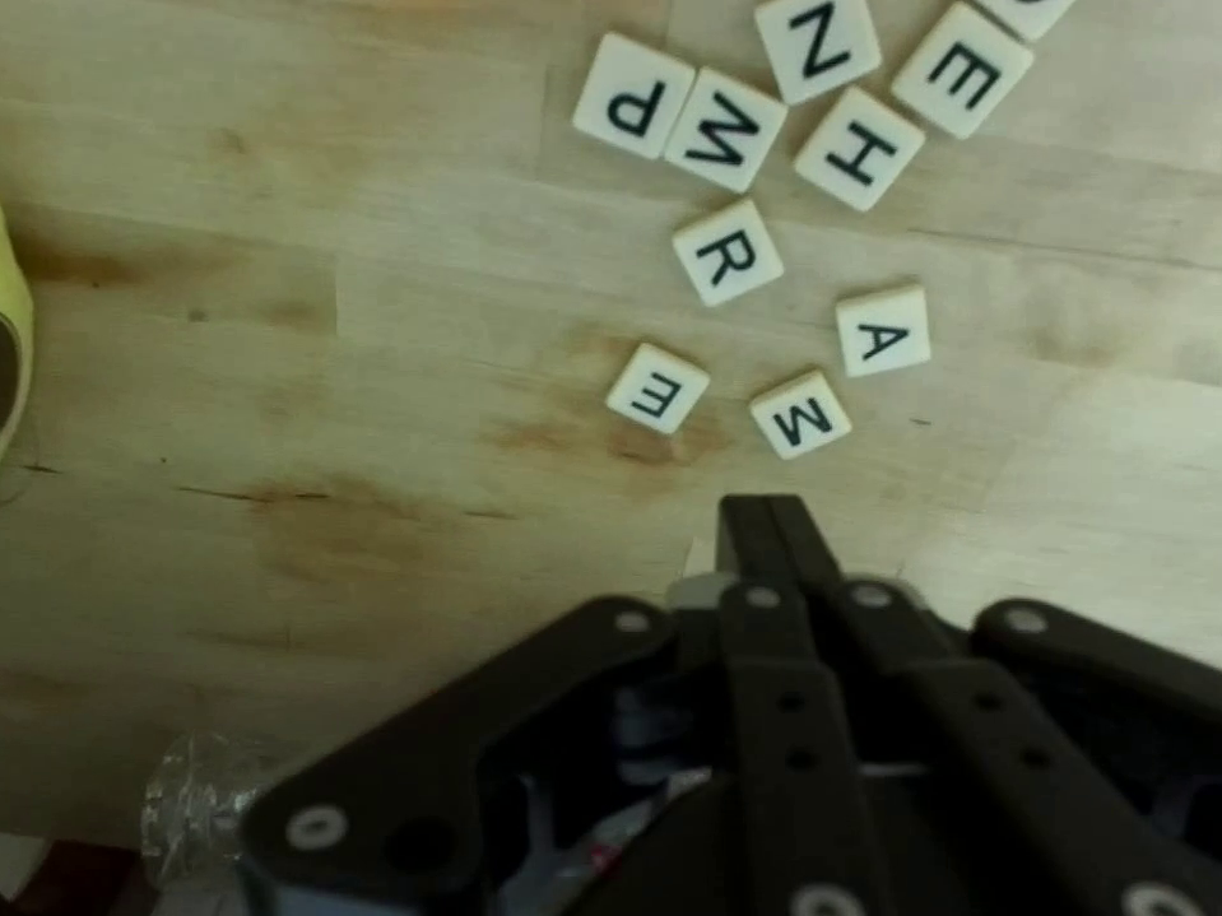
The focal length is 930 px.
Operator: Can you tell whether the tile near [862, 148] is broader than 1.4 inches? True or false?
Robot: false
Operator: How much distance separates the camera from the tile near [862, 148]? Roughly is fine.
Robot: 7 inches
